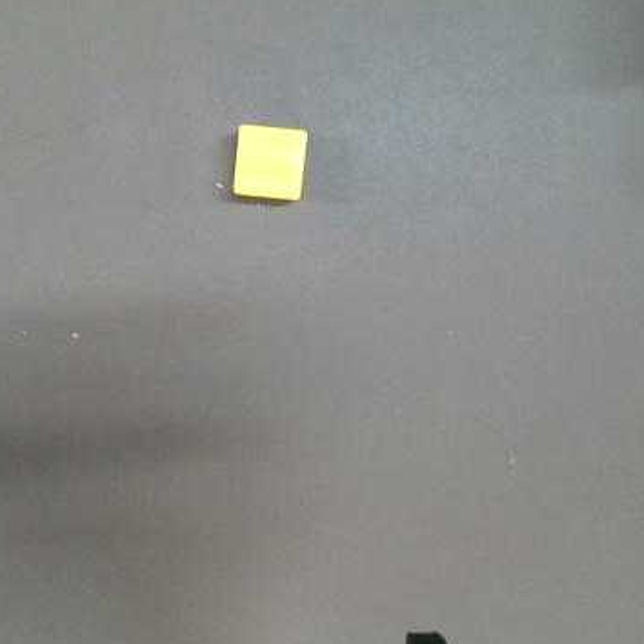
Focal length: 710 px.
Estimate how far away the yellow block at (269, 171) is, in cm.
49.4
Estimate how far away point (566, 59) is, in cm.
52.5
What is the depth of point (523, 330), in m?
0.580
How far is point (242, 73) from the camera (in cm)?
53.6
